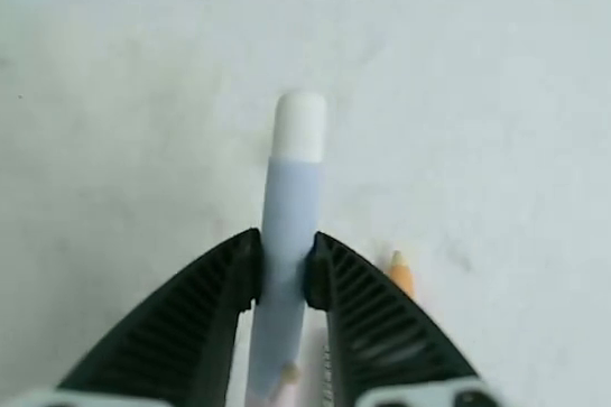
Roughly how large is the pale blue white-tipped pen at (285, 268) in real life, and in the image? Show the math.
True span ~ 8.3 cm
Opposite edges: (273, 395), (302, 93)
Span in pixels = sqrt((302 - 273)**2 + (395 - 93)**2) = 303 px
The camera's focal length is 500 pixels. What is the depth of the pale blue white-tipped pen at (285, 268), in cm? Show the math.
Depth = focal length * true span / span in pixels = 500 * 8.3 / 303 = 13.7 cm
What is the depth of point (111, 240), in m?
0.186
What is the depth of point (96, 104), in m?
0.202
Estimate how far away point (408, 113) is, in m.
0.236
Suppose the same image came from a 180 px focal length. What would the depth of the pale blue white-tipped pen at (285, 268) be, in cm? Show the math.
Depth = focal length * true span / span in pixels = 180 * 8.3 / 303 = 4.9 cm
